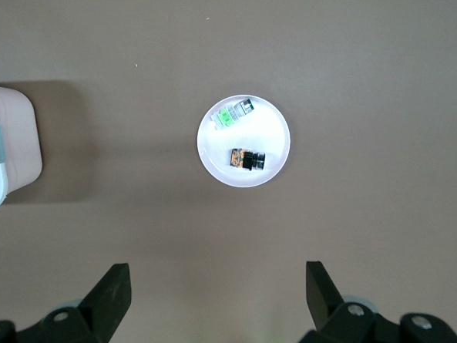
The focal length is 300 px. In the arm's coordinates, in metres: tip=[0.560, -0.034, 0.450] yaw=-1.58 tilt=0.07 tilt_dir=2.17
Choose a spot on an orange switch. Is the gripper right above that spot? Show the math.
Orange switch: at (246, 159)
Going straight down, the gripper lands at: (243, 154)
Gap right in the picture ≈ 0.007 m
Gap up in the picture ≈ -0.010 m
Picture right, in the arm's axes = (cos(yaw), sin(yaw)) = (cos(-1.58), sin(-1.58)) = (-0.009, -1.000)
Picture up, in the arm's axes = (-sin(yaw), cos(yaw)) = (1.000, -0.009)
Move = gap right * picture right + gap up * picture up = 0.007 * (-0.009, -1.000) + (-0.010) * (1.000, -0.009) = (-0.010, -0.007) m
Goal = tip + move = (0.560, -0.034) + (-0.010, -0.007) = (0.550, -0.041) m
Distance to move = sqrt((-0.010)^2 + (-0.007)^2) = 0.012 m
Lined up (within 0.02 m)? 0.012 < 0.02, so yes
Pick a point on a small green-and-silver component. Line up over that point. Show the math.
Small green-and-silver component: at (233, 113)
Going straight down, the gripper lands at: (243, 154)
Gap right in the picture ≈ -0.017 m
Gap up in the picture ≈ 0.081 m
Picture right, in the arm's axes = (cos(yaw), sin(yaw)) = (cos(-1.58), sin(-1.58)) = (-0.009, -1.000)
Picture up, in the arm's axes = (-sin(yaw), cos(yaw)) = (1.000, -0.009)
Move = gap right * picture right + gap up * picture up = -0.017 * (-0.009, -1.000) + 0.081 * (1.000, -0.009) = (0.081, 0.016) m
Goal = tip + move = (0.560, -0.034) + (0.081, 0.016) = (0.641, -0.018) m
Distance to move = sqrt(0.081^2 + 0.016^2) = 0.083 m
Lined up already (within 0.02 m)? 0.083 >= 0.02, so no
